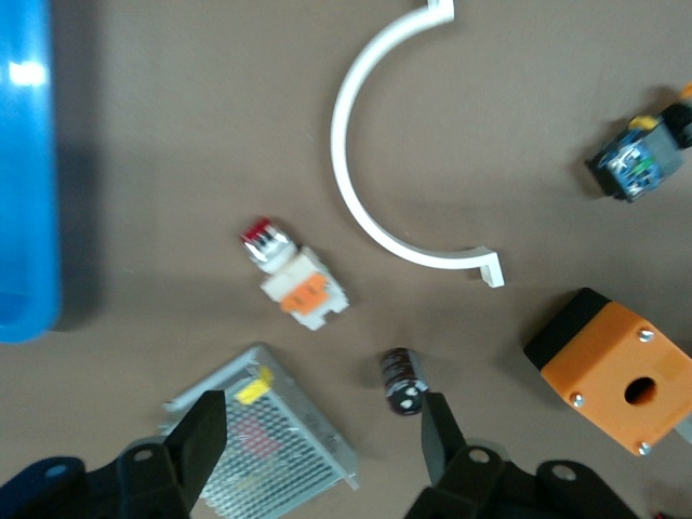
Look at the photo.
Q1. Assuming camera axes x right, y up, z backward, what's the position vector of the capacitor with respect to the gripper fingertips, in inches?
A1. [1.8, -0.7, -4.6]

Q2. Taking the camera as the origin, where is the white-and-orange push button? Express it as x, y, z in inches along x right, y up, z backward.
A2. [-1.5, -0.3, -10.8]

